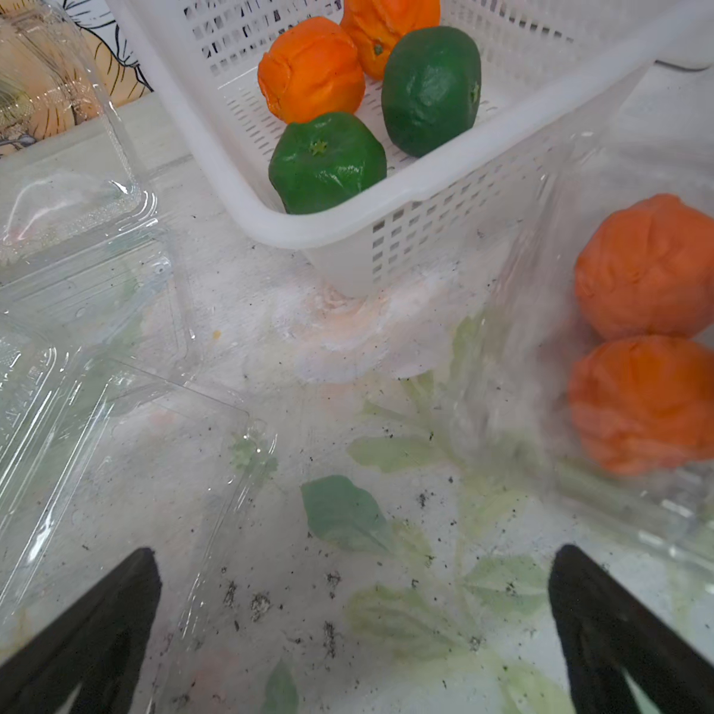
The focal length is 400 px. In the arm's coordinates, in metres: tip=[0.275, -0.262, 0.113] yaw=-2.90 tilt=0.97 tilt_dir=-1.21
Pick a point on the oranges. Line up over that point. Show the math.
Oranges: at (653, 265)
Where the gripper would land: (400, 573)
Offset right in the picture ~ 0.125 m
Offset up in the picture ~ 0.115 m
Picture right, in the arm's axes = (cos(yaw), sin(yaw)) = (cos(-2.90), sin(-2.90)) = (-0.971, -0.239)
Picture up, in the arm's axes = (-sin(yaw), cos(yaw)) = (0.239, -0.971)
Move = offset right * picture right + offset up * picture up = 0.125 * (-0.971, -0.239) + 0.115 * (0.239, -0.971) = (-0.094, -0.142) m
New position = tip + move = (0.275, -0.262) + (-0.094, -0.142) = (0.181, -0.404) m
Distance to move = sqrt((-0.094)**2 + (-0.142)**2) = 0.170 m
Already lined up (within 0.02 m)? 0.170 >= 0.02, so no
